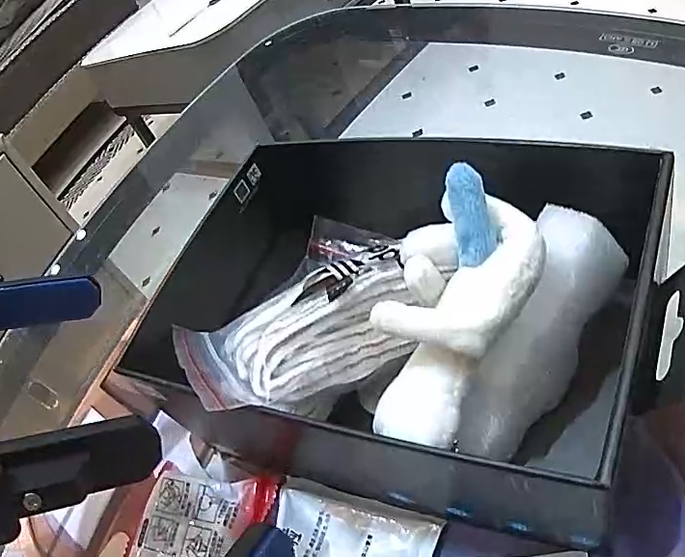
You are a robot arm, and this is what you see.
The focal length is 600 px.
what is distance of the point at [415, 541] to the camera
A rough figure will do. 19 centimeters
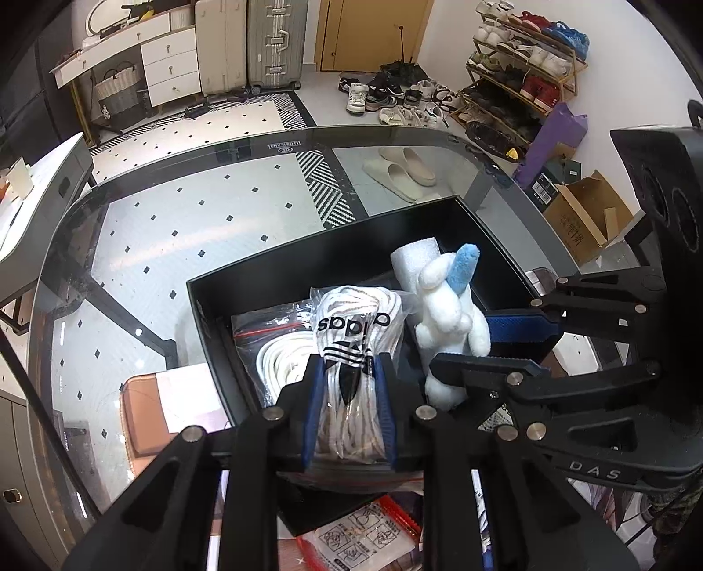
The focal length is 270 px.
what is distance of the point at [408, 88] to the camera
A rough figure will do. 154 centimeters
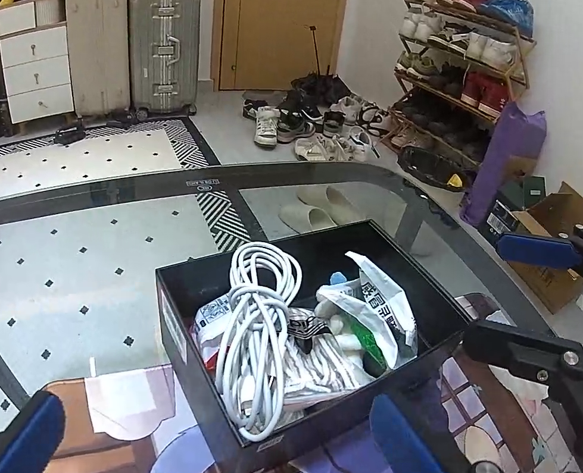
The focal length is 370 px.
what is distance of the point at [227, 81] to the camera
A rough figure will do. 231 centimeters
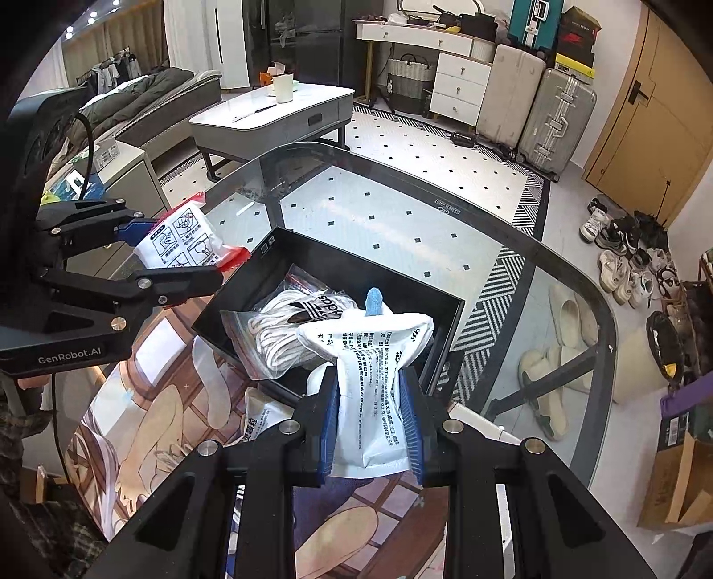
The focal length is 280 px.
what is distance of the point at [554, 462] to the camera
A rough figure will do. 6 centimeters
